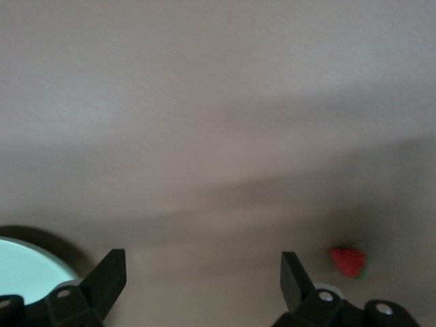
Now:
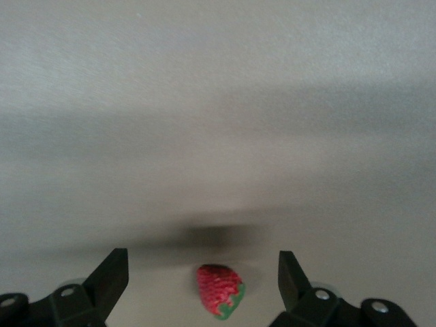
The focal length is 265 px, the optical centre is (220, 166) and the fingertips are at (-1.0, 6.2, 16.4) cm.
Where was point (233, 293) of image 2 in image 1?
[364, 263]
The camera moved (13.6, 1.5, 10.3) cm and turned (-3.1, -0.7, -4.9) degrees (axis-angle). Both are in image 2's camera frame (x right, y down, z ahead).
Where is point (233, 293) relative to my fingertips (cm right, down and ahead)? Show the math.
In image 1: (364, 263)
Lens distortion: small
With the camera's turn undone = (364, 263) rotated by (3.1, 0.7, 4.9) degrees = (357, 259)
Disparity in x = 357 - 233 = 124 px
Pixels from centre = 357 - 220 = 137 px
Depth = (focal length * move right - pixels from centre * move ahead) / disparity = (265 * 13.6 - 137 * 10.3) / 124 = (3604 - 1411.1) / 124 = 2192.9 / 124 = 17.7 cm
Right of the camera = (x - centre x) * depth / focal length = (233 - 220) * 17.7 / 265 = 0.9 cm
Down from the camera = (y - centre y) * depth / focal length = (293 - 166) * 17.7 / 265 = 8.5 cm
From the fingertips = (right, down, depth) - fingertips = (0.9, 8.5, 17.7) - (-1.0, 6.2, 16.4) = (1.9, 2.3, 1.3) cm
Between the fingers? no
